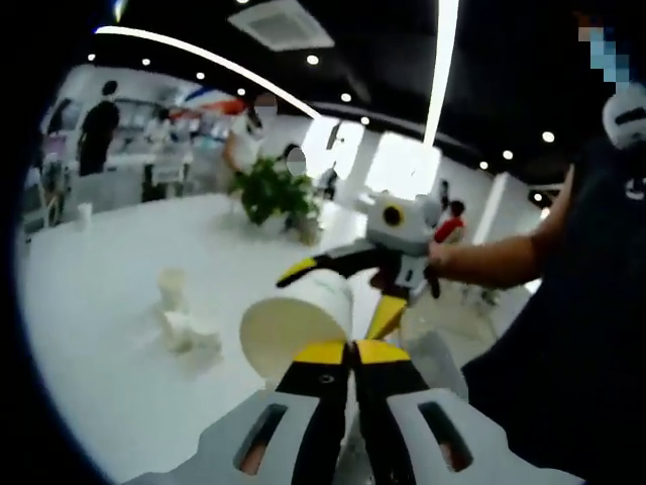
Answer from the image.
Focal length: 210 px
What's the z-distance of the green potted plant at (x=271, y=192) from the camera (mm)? 807 millimetres
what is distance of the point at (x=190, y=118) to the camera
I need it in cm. 406.7 centimetres
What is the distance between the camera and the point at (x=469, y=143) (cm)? 450.3 centimetres
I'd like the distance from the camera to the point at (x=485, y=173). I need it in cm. 509.0 centimetres
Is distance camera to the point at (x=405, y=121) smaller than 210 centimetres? no
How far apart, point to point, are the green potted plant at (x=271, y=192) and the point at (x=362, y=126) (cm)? 616.1 centimetres
